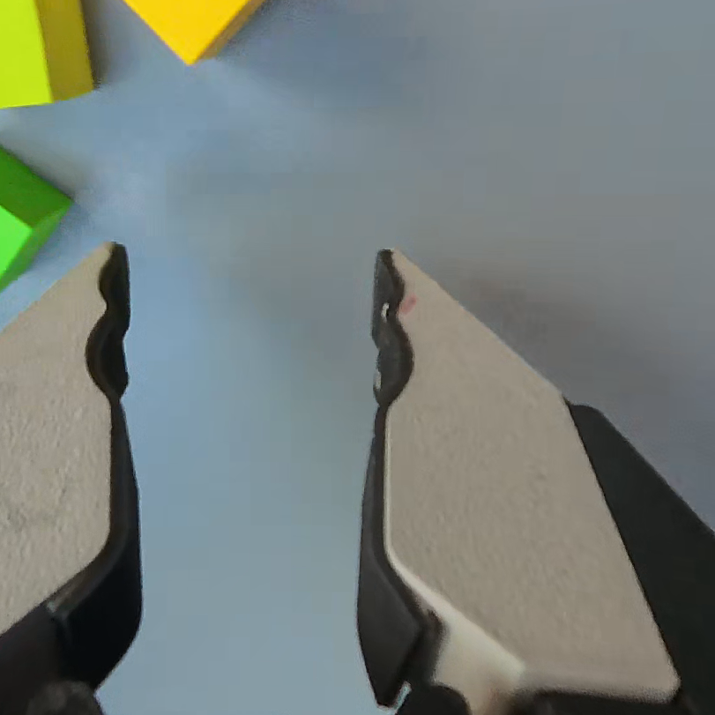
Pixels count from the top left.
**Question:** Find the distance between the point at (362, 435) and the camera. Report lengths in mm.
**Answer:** The depth is 191 mm.

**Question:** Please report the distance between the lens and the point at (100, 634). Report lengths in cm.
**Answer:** I'd say 7.2 cm.

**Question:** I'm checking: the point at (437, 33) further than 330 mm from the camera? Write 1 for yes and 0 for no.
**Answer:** 0

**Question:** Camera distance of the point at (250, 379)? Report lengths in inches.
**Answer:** Roughly 7.2 in.

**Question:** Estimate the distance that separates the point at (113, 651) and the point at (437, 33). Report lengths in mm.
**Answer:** Around 131 mm, point to point.

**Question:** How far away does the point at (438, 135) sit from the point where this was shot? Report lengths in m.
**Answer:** That's 0.158 m.

